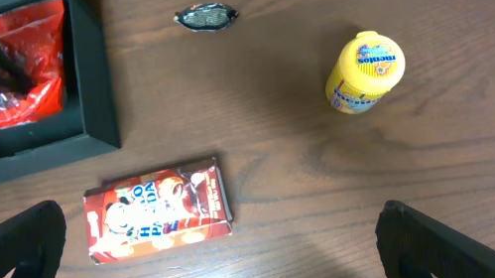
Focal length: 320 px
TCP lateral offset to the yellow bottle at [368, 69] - right 0.132 metres
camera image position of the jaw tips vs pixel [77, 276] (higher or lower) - higher
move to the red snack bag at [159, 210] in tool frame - left 0.060 metres, down 0.152 metres and forward 0.174 metres
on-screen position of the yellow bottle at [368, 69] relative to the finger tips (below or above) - above
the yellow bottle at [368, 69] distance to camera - 0.286 metres
